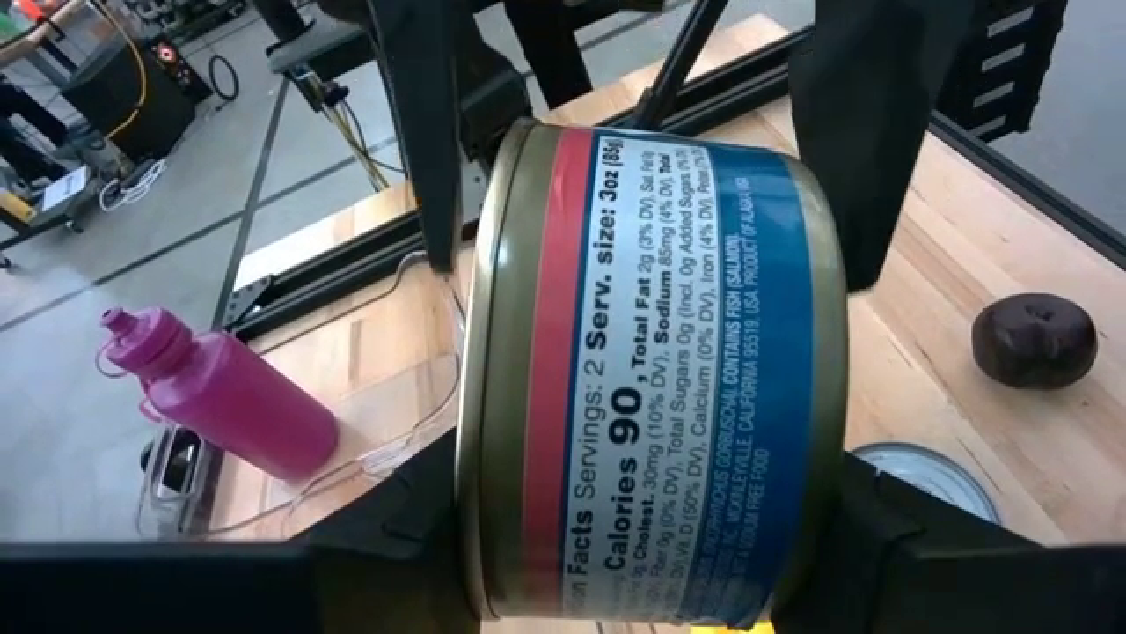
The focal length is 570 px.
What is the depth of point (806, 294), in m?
0.068
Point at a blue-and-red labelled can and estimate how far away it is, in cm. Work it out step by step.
Pixel: (651, 432)
Endpoints: (465, 367), (844, 390)
Size in the image = √((844 - 465)² + (390 - 367)²) = 380 px
Real size ≈ 4.4 cm
Distance from the camera = focal length · real size / size in the image = 570 · 4.4 / 380 = 6.6 cm
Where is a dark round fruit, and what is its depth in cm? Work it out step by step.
Pixel: (1033, 331)
Endpoints: (1034, 294), (1034, 388)
Size in the image = 388 - 294 = 94 px
Real size ≈ 5.3 cm
Distance from the camera = focal length · real size / size in the image = 570 · 5.3 / 94 = 32.1 cm
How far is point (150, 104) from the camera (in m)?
3.766
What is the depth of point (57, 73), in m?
3.677
